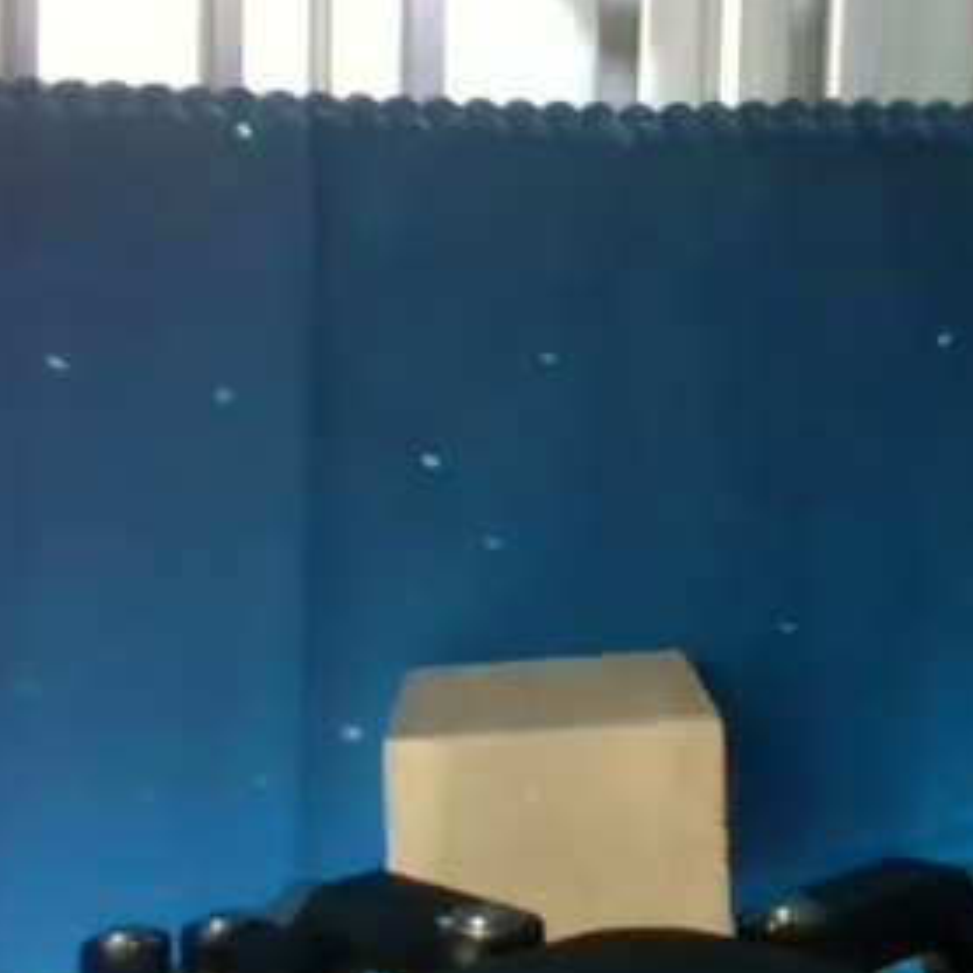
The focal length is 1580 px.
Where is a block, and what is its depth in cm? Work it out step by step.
Location: (554, 754)
Edge pixels: (386, 799), (722, 791)
Size in the image = √((722 − 386)² + (799 − 791)²) = 336 px
Real size ≈ 5.8 cm
Distance = focal length × real size / size in the image = 1580 × 5.8 / 336 = 27.3 cm
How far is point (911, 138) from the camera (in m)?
0.333
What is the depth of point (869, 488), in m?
0.338
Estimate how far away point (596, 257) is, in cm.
32.9
